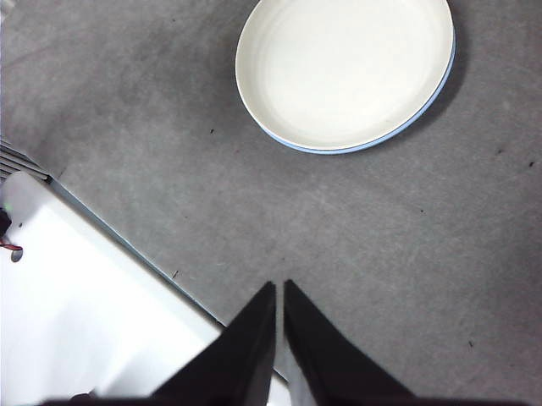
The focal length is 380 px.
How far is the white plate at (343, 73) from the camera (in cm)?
35.1
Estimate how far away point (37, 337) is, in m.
0.418
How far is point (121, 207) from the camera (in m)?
0.431
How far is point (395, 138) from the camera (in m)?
0.347
